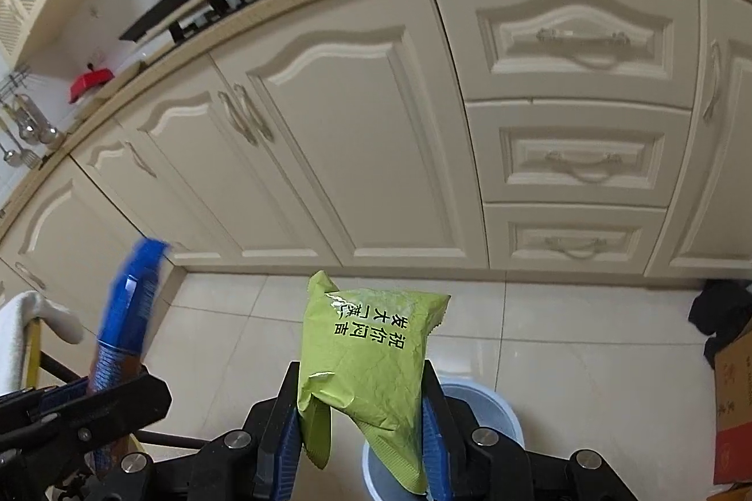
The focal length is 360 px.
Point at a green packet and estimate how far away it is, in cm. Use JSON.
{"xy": [370, 362], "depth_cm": 10.1}
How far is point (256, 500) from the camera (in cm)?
6.4
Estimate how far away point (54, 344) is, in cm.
84.7
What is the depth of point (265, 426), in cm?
8.6
